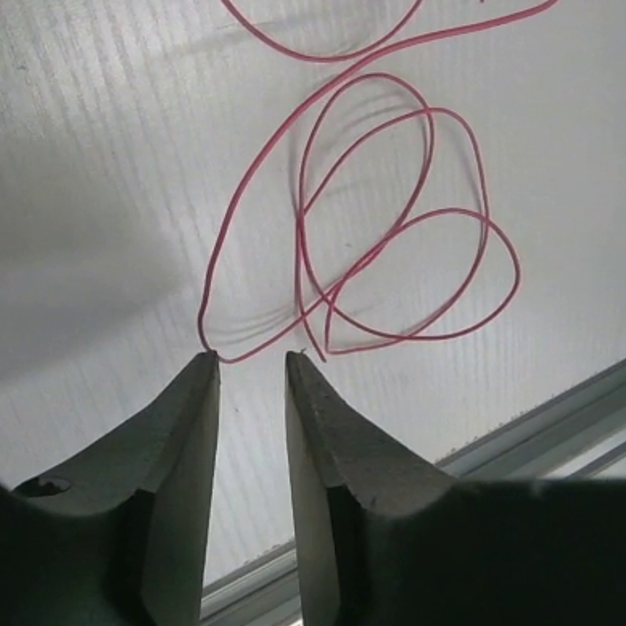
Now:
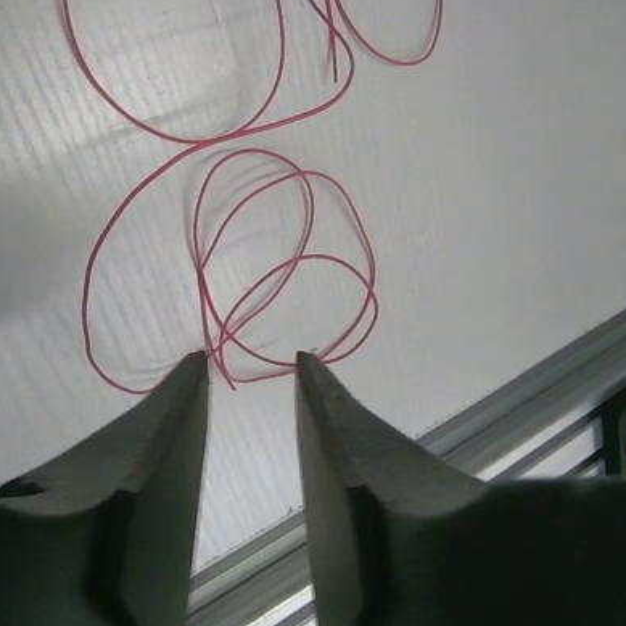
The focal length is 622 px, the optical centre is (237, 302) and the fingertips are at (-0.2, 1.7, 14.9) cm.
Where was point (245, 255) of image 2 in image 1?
[351, 205]
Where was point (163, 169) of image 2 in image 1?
[273, 90]
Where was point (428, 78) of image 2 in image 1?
[583, 8]
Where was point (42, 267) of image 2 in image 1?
[121, 197]
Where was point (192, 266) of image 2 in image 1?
[291, 212]
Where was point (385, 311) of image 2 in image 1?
[495, 281]
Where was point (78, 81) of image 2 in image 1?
out of view
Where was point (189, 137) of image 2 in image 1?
[307, 52]
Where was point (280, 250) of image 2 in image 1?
[390, 202]
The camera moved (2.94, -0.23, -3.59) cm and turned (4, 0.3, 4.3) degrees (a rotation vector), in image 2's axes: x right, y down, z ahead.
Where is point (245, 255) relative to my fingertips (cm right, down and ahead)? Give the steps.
In image 1: (351, 205)
Lens distortion: small
Corrected for the turn = (351, 205) rotated by (-4, -0.3, -4.3) degrees = (341, 241)
Disparity in x = 341 − 245 = 96 px
Pixels from centre = 341 − 237 = 104 px
Depth = (focal length × move right − pixels from centre × move ahead) / disparity = (622 × 2.94 − 104 × (-3.59)) / 96 = (1828.68 − (-373.36)) / 96 = 2202.04 / 96 = 22.9 cm
Right of the camera = (x − centre x) × depth / focal length = (245 − 237) × 22.9 / 622 = 0.3 cm
Down from the camera = (y − centre y) × depth / focal length = (255 − 302) × 22.9 / 622 = -1.7 cm
From the fingertips = (right, down, depth) − fingertips = (0.3, -1.7, 22.9) − (-0.2, 1.7, 14.9) = (0.5, -3.4, 8.0) cm
Between the fingers? no
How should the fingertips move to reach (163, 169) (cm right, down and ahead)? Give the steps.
In image 1: (273, 90)
Lens distortion: small
Corrected for the turn = (273, 90) rotated by (-4, -0.3, -4.3) degrees = (255, 136)
Disparity in x = 255 − 163 = 92 px
Pixels from centre = 255 − 237 = 18 px
Depth = (focal length × move right − pixels from centre × move ahead) / disparity = (622 × 2.94 − 18 × (-3.59)) / 92 = (1828.68 − (-64.62)) / 92 = 1893.3 / 92 = 20.6 cm
Right of the camera = (x − centre x) × depth / focal length = (163 − 237) × 20.6 / 622 = -2.5 cm
Down from the camera = (y − centre y) × depth / focal length = (169 − 302) × 20.6 / 622 = -4.4 cm
From the fingertips = (right, down, depth) − fingertips = (-2.5, -4.4, 20.6) − (-0.2, 1.7, 14.9) = (-2.3, -6.1, 5.7) cm
Between the fingers? no
